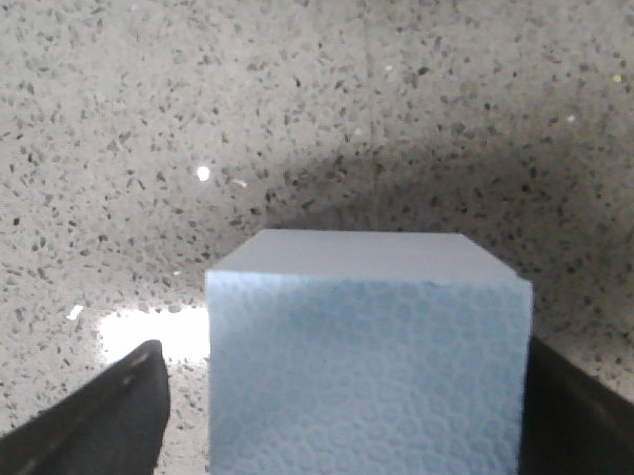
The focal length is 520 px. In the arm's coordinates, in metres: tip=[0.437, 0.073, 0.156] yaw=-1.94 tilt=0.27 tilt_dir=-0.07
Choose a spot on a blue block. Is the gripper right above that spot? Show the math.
Blue block: at (370, 350)
Going straight down, the gripper lands at: (346, 374)
Offset right in the image ≈ 0.006 m
Offset up in the image ≈ 0.012 m
Image right, in the arm's axes = (cos(yaw), sin(yaw)) = (cos(-1.94), sin(-1.94)) = (-0.361, -0.933)
Image up, in the arm's axes = (-sin(yaw), cos(yaw)) = (0.933, -0.361)
Move = offset right × image right + offset up × image up = 0.006 × (-0.361, -0.933) + 0.012 × (0.933, -0.361) = (0.009, -0.010) m
New position = tip + move = (0.437, 0.073) + (0.009, -0.010) = (0.446, 0.063) m
Distance to move = √(0.009² + (-0.010)²) = 0.013 m
Lined up (within 0.02 m)? 0.013 < 0.02, so yes
